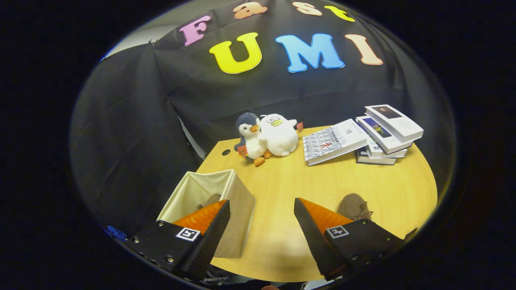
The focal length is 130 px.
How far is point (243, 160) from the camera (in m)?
0.625
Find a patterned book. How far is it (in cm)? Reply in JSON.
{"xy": [339, 139], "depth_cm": 42.6}
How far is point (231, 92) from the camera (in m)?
0.729
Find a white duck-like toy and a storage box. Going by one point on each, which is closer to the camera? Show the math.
White duck-like toy: pixel (278, 135), depth ≈ 50.8 cm
Storage box: pixel (199, 185), depth ≈ 39.1 cm
Compare the depths: 39.1 < 50.8
Closer: storage box
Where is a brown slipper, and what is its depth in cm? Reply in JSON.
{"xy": [353, 210], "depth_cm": 22.4}
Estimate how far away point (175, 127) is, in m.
0.837
